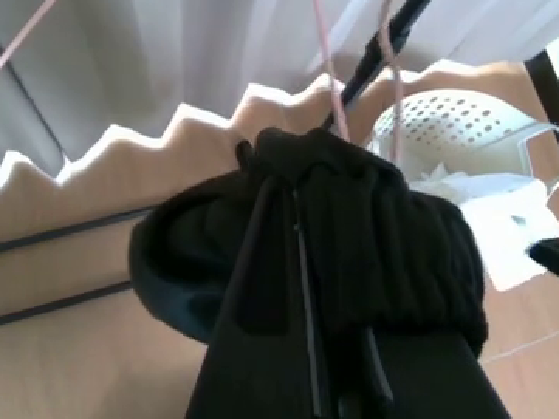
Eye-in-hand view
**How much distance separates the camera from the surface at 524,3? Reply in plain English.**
The surface at 524,3 has a depth from the camera of 123.9 centimeters.

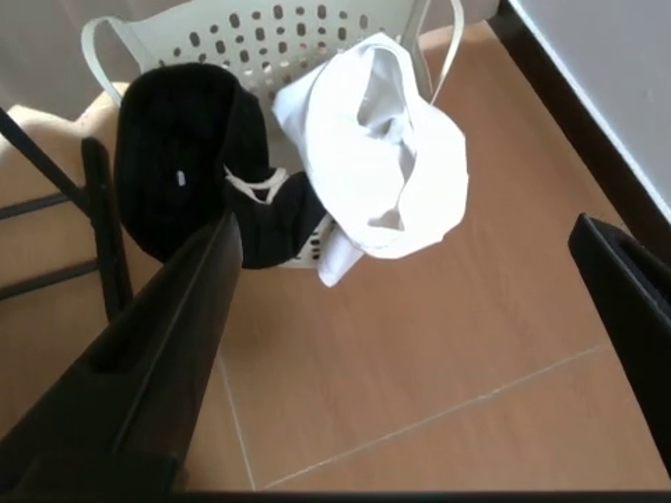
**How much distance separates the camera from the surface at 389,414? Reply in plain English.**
The surface at 389,414 has a depth from the camera of 72.7 centimeters.

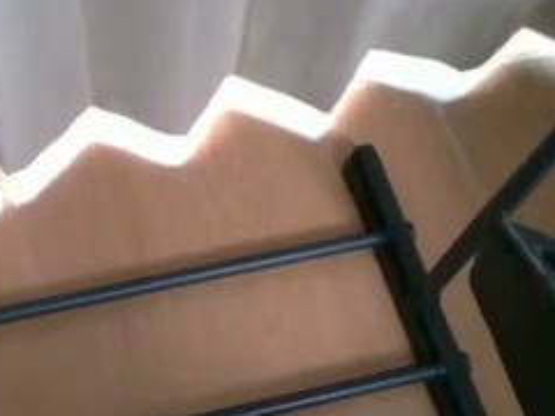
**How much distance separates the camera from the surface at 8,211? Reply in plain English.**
The surface at 8,211 has a depth from the camera of 88.0 centimeters.

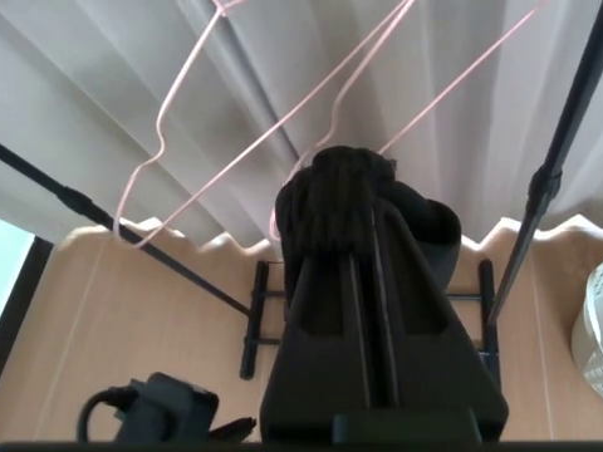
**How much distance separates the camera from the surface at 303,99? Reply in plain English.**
The surface at 303,99 has a depth from the camera of 79.6 centimeters.

